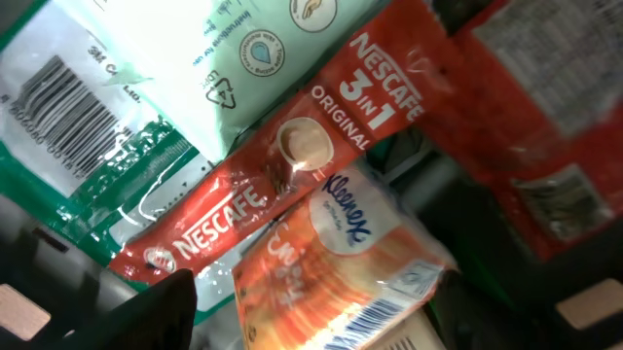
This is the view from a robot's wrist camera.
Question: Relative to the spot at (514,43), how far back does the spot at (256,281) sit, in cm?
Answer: 2.8 cm

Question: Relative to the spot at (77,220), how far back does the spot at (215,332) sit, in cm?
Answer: 2.6 cm

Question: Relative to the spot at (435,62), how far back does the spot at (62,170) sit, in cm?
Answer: 3.5 cm

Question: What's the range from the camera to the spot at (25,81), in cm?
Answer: 11.2 cm

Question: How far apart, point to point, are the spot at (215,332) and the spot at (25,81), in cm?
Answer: 13.5 cm

